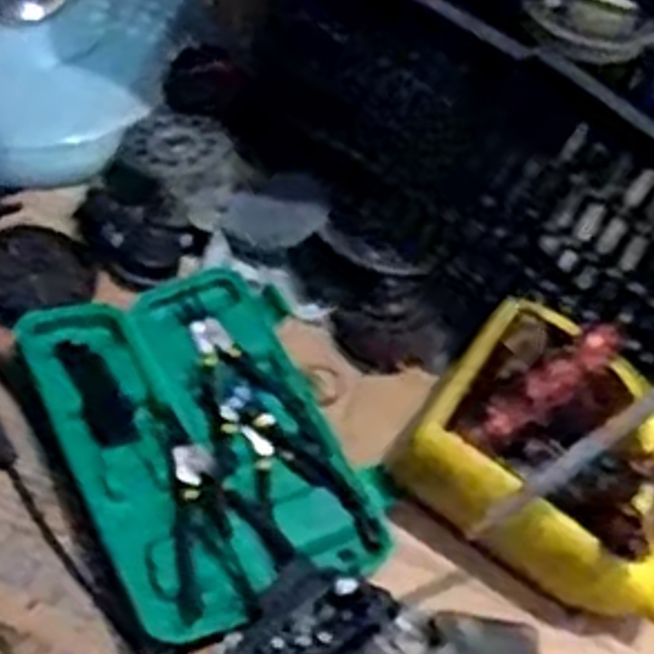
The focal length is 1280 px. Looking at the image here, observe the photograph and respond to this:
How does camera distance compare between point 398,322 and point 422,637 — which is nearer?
point 422,637

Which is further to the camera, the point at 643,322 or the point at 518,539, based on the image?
the point at 643,322

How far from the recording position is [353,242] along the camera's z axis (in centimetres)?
113.3

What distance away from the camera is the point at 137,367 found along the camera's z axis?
1.022m

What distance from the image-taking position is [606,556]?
0.924 meters

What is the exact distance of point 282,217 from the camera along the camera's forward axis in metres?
1.142

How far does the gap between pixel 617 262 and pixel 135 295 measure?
1.297 ft

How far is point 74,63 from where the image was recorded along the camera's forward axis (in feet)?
4.075

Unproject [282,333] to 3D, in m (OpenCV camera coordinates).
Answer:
(-0.038, 0.005, 1.074)

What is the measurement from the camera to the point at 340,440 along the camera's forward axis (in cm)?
102.5

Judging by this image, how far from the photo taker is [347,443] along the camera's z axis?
40.51 inches

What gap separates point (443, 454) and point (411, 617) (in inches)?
4.86

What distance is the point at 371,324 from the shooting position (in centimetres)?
110.4

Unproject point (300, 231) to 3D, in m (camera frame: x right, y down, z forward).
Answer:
(-0.024, -0.085, 1.137)

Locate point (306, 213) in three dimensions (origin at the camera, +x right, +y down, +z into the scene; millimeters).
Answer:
(-18, -101, 1140)

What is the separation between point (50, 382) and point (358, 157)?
33.3cm

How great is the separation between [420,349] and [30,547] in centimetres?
36.6

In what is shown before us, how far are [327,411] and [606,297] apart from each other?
0.793 ft

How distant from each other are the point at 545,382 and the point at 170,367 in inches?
11.53

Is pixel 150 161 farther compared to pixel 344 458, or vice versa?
pixel 150 161

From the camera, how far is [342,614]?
2.890ft
